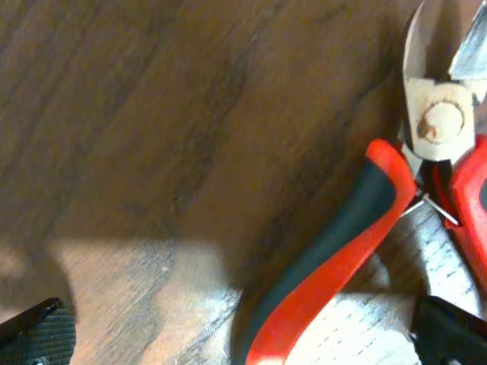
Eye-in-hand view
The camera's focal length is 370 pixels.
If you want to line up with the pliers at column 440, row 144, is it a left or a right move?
right
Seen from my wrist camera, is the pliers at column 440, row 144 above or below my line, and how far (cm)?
5.1 up
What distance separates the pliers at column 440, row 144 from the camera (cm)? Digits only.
7.1
